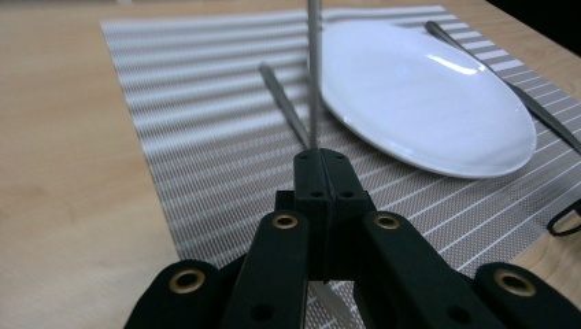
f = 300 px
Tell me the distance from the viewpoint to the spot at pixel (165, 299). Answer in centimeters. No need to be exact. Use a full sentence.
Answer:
From the lens, the spot at pixel (165, 299) is about 5 centimeters away.
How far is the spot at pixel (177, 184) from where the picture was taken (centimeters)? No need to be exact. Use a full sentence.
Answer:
Seen from the camera, the spot at pixel (177, 184) lies at a depth of 17 centimeters.
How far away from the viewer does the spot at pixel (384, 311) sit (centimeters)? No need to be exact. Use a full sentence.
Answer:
Seen from the camera, the spot at pixel (384, 311) lies at a depth of 7 centimeters.
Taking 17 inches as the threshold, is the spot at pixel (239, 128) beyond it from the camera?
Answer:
No
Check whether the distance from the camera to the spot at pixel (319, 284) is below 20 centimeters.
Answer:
Yes
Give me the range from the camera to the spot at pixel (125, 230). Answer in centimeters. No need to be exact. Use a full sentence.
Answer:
The distance between the lens and the spot at pixel (125, 230) is 15 centimeters.
